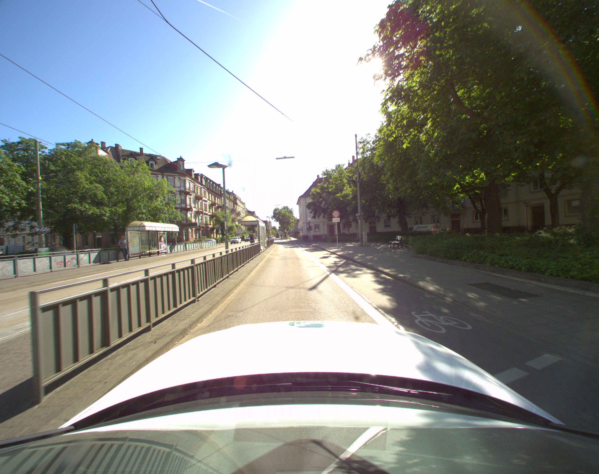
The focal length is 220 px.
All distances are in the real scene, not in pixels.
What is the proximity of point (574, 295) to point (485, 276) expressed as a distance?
6.22ft

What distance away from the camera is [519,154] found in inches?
193

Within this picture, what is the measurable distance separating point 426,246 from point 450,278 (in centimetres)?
433

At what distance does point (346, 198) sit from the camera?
2946 cm

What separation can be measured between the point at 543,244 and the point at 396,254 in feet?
17.4

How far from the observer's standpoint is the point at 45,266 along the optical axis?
1088 cm

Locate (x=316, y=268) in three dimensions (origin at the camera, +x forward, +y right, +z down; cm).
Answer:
(963, 57, 139)

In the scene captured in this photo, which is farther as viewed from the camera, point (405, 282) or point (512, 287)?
point (405, 282)

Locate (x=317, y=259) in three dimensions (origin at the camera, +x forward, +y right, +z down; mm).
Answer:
(13224, 798, 1365)

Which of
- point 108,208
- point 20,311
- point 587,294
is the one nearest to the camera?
point 587,294

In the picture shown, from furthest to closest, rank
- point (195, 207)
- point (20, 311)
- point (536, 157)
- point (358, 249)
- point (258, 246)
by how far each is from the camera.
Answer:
1. point (195, 207)
2. point (358, 249)
3. point (258, 246)
4. point (536, 157)
5. point (20, 311)

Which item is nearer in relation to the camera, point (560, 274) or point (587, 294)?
point (587, 294)

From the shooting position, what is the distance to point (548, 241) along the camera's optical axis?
25.9 ft

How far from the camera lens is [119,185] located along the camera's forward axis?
92.0 ft

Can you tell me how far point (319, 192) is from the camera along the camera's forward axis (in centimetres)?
4460

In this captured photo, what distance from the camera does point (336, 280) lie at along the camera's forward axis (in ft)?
23.4

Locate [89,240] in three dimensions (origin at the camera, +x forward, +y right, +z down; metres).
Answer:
(39.41, -37.73, 0.77)

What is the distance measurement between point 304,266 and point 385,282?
4.35 meters

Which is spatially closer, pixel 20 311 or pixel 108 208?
pixel 20 311

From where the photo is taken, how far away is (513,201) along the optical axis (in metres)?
28.1

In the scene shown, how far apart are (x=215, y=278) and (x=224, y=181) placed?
3.71 meters

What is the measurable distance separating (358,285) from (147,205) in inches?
1380

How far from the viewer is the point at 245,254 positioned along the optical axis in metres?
11.0
